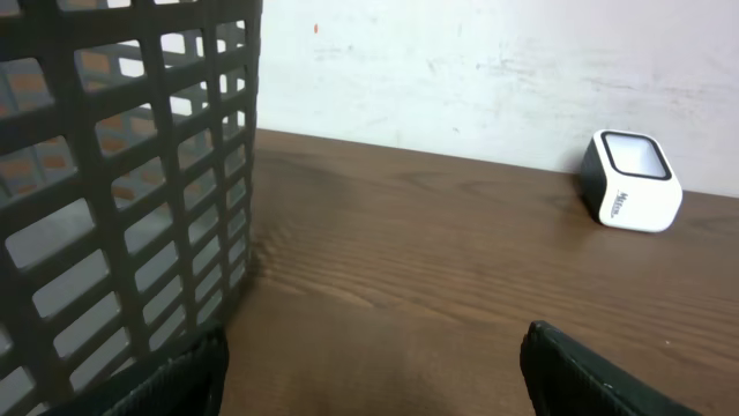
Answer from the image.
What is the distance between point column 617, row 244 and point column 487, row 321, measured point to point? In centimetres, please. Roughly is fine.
23 cm

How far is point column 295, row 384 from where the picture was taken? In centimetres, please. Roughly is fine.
26 cm

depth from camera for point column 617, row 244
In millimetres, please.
439 mm

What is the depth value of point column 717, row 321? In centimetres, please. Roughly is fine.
34 cm

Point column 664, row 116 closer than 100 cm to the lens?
Yes

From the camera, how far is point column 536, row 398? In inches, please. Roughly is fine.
3 in

